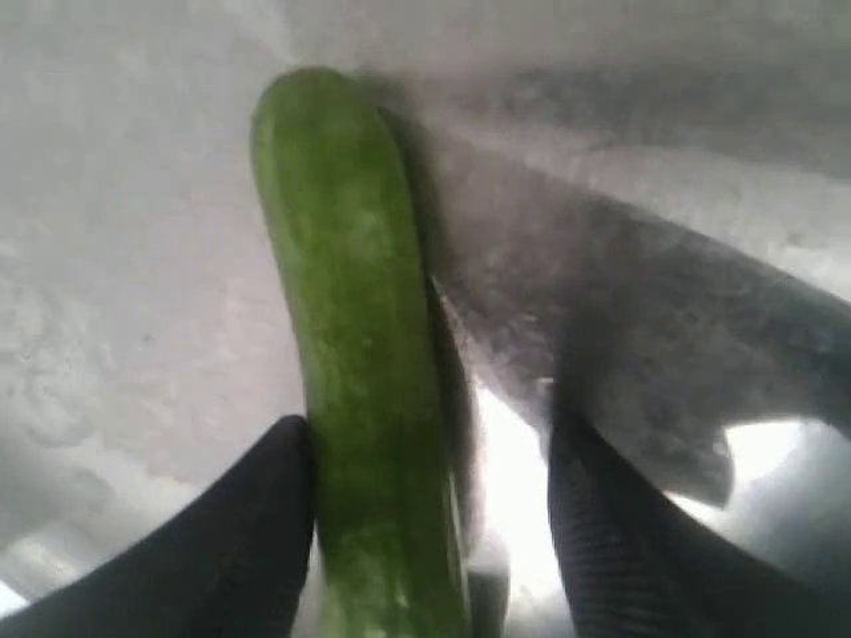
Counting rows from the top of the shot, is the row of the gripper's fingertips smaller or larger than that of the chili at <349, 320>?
larger

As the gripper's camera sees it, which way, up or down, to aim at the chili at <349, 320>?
up

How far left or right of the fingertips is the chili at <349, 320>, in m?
0.013 metres to the left

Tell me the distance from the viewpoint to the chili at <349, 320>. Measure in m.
about 0.102 metres

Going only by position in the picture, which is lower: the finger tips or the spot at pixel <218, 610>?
the spot at pixel <218, 610>

